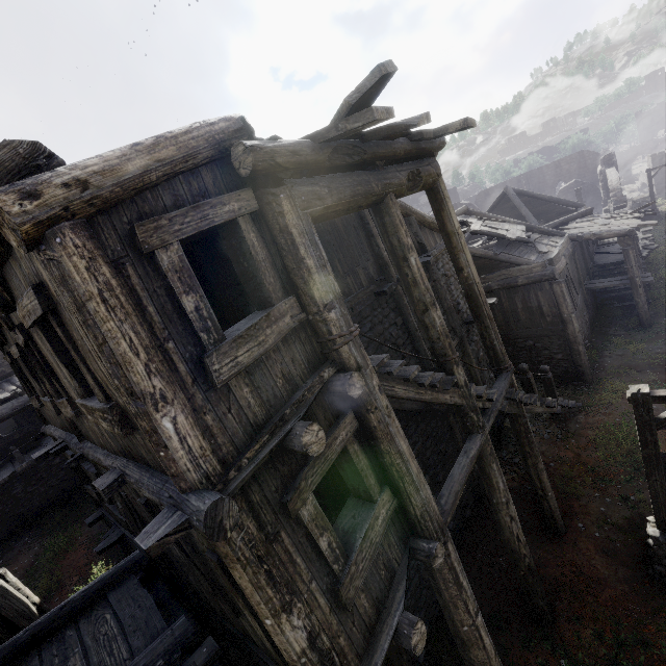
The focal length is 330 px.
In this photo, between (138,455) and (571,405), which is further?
(571,405)

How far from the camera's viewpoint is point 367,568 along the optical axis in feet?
12.8

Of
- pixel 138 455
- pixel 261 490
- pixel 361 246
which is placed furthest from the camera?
pixel 361 246

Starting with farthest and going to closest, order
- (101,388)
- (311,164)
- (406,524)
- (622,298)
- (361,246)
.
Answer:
(622,298) → (361,246) → (406,524) → (311,164) → (101,388)

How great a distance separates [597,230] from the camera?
16.3m

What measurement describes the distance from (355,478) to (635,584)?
8.28m

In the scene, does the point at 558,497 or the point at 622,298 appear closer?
the point at 558,497

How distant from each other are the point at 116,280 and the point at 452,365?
527cm

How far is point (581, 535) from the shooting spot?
893cm

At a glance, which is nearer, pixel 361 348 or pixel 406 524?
pixel 361 348

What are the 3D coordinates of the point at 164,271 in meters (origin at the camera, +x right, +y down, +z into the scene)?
(-1.44, -0.53, 2.85)

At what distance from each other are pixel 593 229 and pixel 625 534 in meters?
14.3

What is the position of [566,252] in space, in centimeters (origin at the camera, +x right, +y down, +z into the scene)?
(1108, -383, 1580)

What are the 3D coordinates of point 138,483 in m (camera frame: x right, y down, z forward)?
(-2.04, 1.58, 3.49)

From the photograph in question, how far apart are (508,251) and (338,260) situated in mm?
10737

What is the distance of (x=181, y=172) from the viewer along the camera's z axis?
3.09 metres

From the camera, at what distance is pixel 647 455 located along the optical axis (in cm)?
670

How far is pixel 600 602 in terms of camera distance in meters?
7.50

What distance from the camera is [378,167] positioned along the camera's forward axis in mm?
5223

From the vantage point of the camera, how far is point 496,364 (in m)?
7.99

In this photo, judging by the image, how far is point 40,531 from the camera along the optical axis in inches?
545

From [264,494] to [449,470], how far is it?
26.4 feet

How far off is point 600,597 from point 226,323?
402 inches
